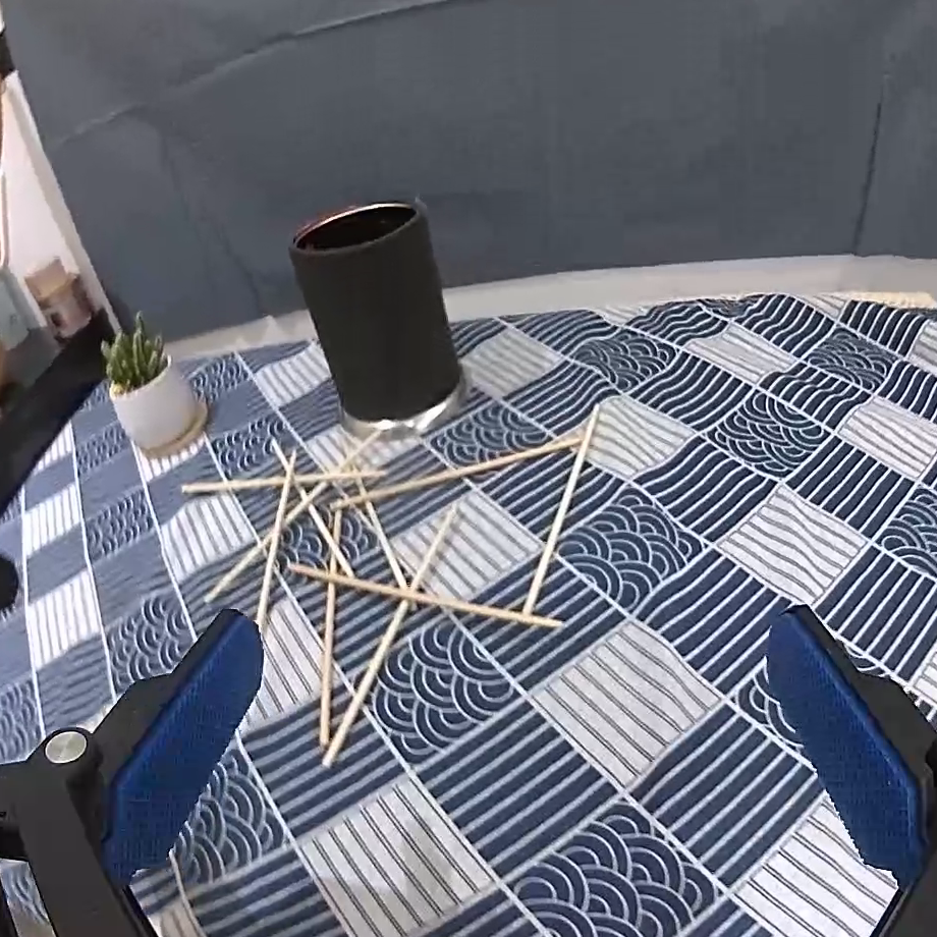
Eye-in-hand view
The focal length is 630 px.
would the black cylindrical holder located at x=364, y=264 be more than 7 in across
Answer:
nope
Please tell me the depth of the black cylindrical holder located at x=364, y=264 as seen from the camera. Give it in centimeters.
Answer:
In camera coordinates, the black cylindrical holder located at x=364, y=264 has a depth of 41.1 cm.
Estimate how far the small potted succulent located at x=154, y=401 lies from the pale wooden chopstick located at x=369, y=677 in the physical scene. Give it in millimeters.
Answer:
Measured point to point, the pale wooden chopstick located at x=369, y=677 and the small potted succulent located at x=154, y=401 are 341 mm apart.
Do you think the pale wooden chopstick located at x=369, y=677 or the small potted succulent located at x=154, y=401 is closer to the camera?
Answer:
Of the pale wooden chopstick located at x=369, y=677 and the small potted succulent located at x=154, y=401, the shallower in depth is the pale wooden chopstick.
